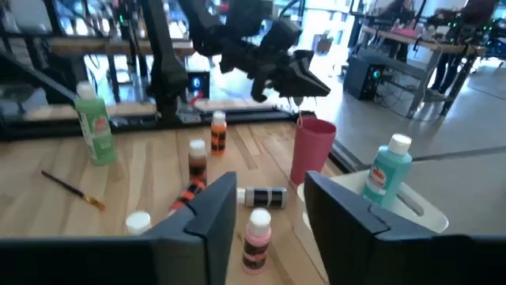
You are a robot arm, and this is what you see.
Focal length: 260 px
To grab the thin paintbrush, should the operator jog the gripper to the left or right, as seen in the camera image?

left

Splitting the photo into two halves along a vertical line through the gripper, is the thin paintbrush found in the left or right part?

left

